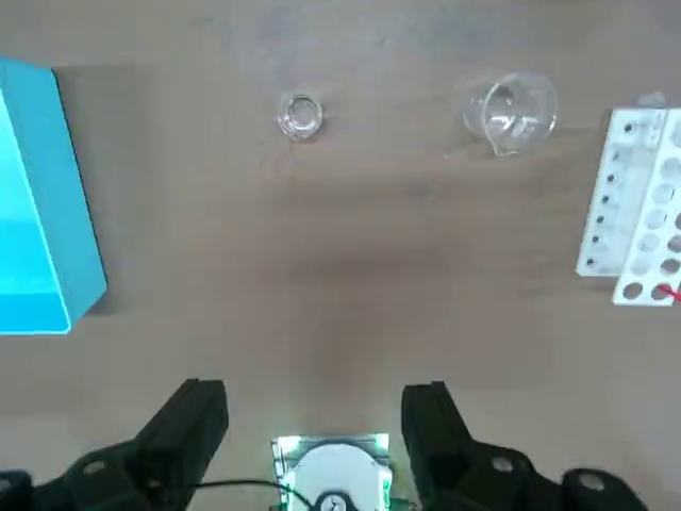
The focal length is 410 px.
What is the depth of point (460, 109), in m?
0.505
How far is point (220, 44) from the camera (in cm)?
48.4
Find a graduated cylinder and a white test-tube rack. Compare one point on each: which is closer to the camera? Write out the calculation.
Graduated cylinder: pixel (512, 110), depth ~ 50.4 cm
White test-tube rack: pixel (638, 212), depth ~ 45.2 cm
Depths: 45.2 < 50.4
Closer: white test-tube rack
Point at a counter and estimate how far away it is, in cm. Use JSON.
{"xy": [342, 267], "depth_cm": 58.4}
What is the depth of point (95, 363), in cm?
65.1
